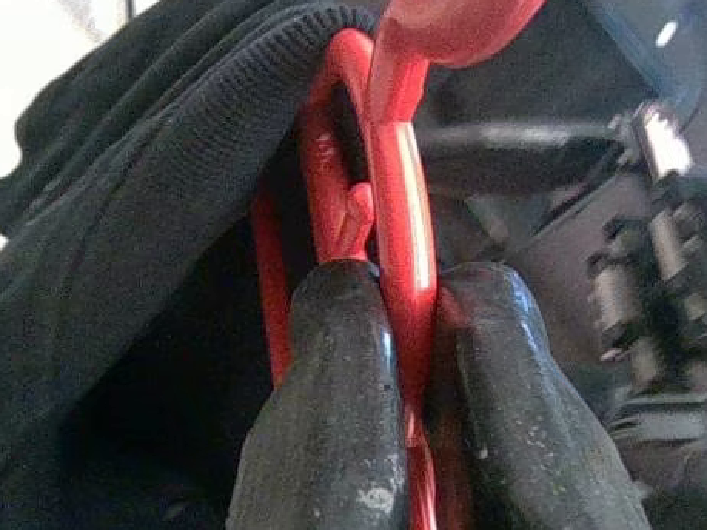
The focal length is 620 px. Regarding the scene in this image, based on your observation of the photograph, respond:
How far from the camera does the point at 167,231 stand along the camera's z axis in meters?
0.124

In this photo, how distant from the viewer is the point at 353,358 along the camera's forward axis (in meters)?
0.067

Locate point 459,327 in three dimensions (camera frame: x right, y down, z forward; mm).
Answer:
(13, 8, 74)

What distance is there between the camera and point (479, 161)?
0.635ft

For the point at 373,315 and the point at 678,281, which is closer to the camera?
the point at 373,315

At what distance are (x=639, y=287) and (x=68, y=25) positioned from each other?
45.27 inches

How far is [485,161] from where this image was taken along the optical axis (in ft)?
0.636

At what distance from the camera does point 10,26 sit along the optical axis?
38.98 inches

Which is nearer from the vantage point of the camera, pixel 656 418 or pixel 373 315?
pixel 373 315

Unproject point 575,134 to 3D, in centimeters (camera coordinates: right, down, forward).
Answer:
(7.1, -4.1, 19.6)

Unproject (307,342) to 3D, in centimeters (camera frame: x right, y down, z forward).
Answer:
(-0.5, 0.9, 7.2)

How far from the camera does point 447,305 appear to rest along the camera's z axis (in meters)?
0.080

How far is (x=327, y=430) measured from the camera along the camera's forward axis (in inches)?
2.35

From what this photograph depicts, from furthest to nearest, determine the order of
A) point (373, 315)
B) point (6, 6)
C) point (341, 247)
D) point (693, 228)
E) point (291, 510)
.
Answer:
point (6, 6), point (693, 228), point (341, 247), point (373, 315), point (291, 510)

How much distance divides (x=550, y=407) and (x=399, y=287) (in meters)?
0.027

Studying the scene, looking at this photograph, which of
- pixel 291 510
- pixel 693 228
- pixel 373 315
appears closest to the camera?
pixel 291 510

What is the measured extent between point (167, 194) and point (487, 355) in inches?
3.02

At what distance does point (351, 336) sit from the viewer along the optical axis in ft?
0.233

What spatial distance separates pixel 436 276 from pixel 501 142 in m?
0.118

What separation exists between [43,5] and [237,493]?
122.3cm

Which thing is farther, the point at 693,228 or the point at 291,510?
the point at 693,228

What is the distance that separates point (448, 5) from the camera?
6.5 cm
